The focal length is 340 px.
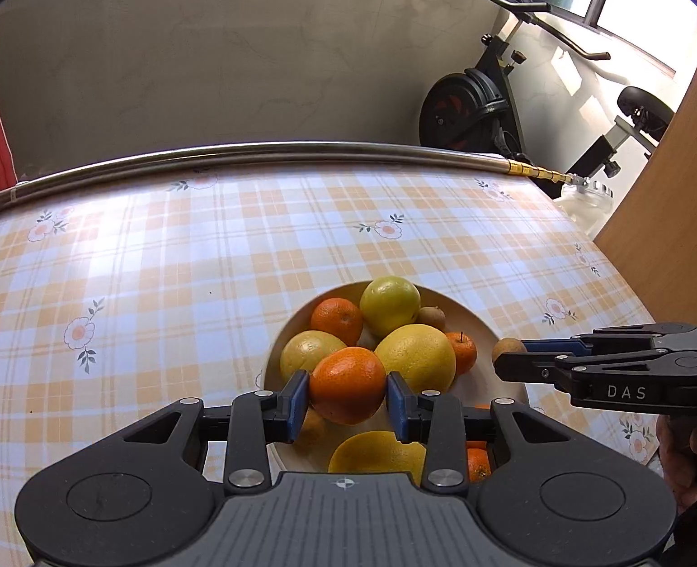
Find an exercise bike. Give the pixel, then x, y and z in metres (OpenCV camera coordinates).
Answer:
(470, 110), at (0.466, -0.669, 1.121)

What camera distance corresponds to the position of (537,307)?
0.339 meters

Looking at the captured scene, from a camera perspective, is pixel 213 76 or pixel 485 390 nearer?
pixel 485 390

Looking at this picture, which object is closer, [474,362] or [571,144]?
[474,362]

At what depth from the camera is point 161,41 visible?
86.4 centimetres

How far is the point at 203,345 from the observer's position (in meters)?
0.234

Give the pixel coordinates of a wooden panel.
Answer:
(669, 173)

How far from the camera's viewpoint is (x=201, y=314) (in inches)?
9.87

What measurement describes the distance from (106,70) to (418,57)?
1316 millimetres

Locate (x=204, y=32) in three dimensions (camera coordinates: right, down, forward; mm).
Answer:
(-527, -936, 910)

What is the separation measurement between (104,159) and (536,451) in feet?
5.290

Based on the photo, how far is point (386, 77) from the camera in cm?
131.1

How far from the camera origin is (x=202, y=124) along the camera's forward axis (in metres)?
1.205

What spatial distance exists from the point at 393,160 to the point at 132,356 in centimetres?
42.0

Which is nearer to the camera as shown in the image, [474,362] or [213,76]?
[474,362]

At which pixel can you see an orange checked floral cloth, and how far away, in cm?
[217,264], 28.9 cm

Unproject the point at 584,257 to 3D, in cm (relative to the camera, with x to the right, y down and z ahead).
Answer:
(37.4, -4.5, 44.3)

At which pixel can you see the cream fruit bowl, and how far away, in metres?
(484, 331), 0.266 metres

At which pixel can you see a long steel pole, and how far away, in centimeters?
(280, 150), 41.0 centimeters

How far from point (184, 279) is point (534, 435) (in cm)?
27.7

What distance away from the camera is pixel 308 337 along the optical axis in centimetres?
20.7

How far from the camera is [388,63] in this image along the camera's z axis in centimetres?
125.6
